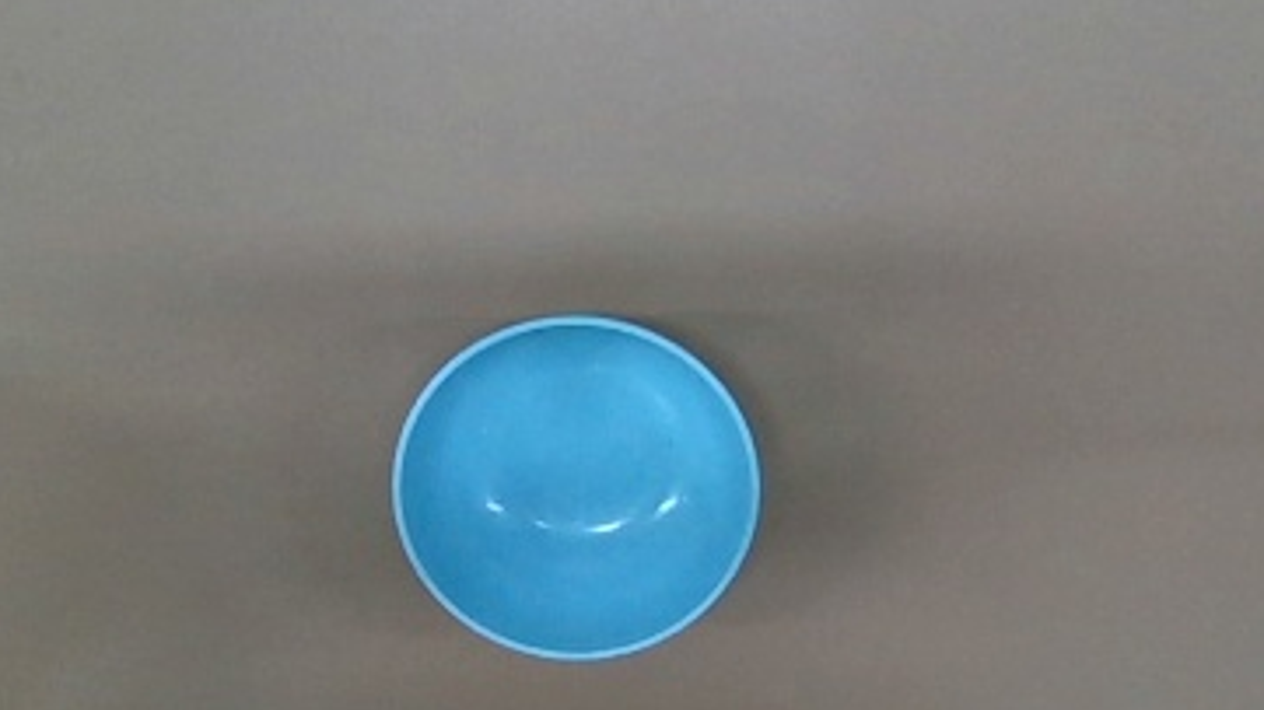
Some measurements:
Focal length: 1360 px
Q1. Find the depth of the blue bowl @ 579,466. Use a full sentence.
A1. Along the camera's viewing axis, the blue bowl @ 579,466 is 542 millimetres out.

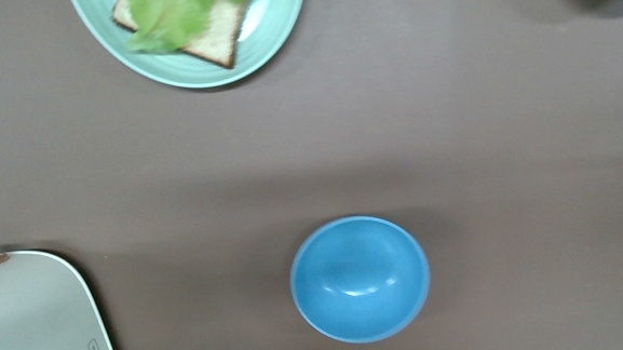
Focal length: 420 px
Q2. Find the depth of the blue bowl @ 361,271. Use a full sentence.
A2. Along the camera's viewing axis, the blue bowl @ 361,271 is 455 millimetres out.

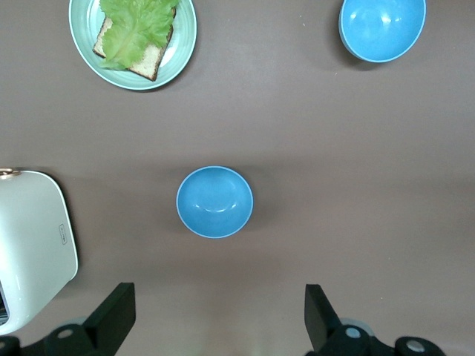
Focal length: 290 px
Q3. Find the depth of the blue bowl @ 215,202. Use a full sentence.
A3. Along the camera's viewing axis, the blue bowl @ 215,202 is 550 millimetres out.

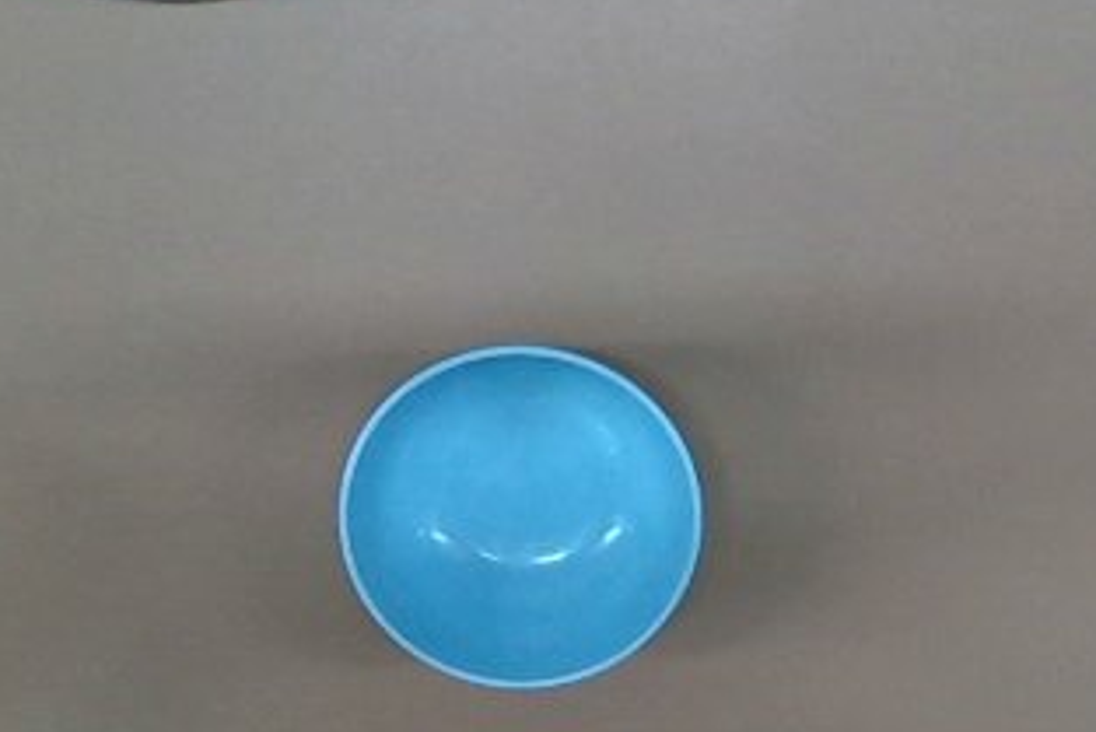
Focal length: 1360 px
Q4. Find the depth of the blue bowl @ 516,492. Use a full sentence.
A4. Along the camera's viewing axis, the blue bowl @ 516,492 is 546 millimetres out.

